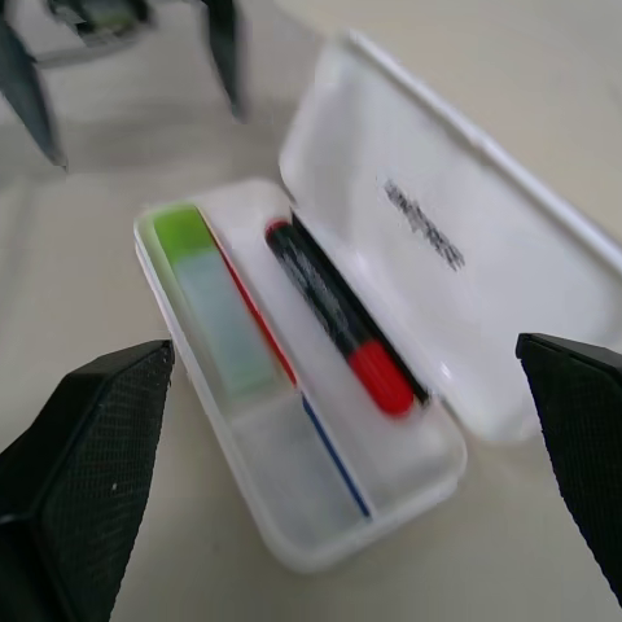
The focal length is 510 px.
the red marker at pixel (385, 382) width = 1.6 cm
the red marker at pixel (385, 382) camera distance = 21.8 cm
